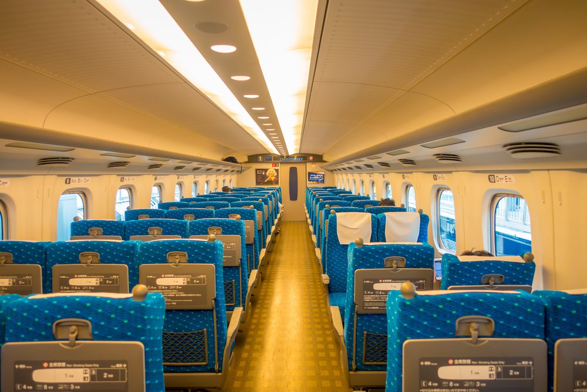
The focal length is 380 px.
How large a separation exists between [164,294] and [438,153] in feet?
15.1

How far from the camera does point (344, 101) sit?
19.0 feet

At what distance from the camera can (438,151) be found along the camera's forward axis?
575 cm

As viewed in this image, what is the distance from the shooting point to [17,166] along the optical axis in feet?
17.6

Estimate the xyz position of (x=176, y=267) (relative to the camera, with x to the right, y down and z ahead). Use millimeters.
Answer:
(-926, 567, 2998)

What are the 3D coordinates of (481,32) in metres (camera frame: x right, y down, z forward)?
(1.32, -1.15, 2.66)

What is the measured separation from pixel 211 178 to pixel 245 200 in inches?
361

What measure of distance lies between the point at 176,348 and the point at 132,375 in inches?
65.3

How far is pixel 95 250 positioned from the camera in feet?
10.0

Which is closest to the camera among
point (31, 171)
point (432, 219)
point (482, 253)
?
point (482, 253)

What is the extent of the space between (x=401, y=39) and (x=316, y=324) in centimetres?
440

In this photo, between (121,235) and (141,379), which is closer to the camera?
(141,379)

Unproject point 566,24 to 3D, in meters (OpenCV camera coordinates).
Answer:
(1.60, -1.00, 2.22)

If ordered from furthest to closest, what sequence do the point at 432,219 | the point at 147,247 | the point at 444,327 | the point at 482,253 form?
1. the point at 432,219
2. the point at 482,253
3. the point at 147,247
4. the point at 444,327

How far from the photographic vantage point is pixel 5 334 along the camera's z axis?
1644 millimetres

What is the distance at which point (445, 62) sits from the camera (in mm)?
3336

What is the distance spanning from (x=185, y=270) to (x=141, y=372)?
1.40 meters

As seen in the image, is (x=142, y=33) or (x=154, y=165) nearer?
(x=142, y=33)

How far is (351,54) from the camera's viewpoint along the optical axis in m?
3.39

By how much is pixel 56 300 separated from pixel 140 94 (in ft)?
12.7

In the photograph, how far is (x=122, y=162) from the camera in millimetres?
7664

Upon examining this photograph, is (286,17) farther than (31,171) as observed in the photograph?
No

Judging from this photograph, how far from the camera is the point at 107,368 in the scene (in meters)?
1.61
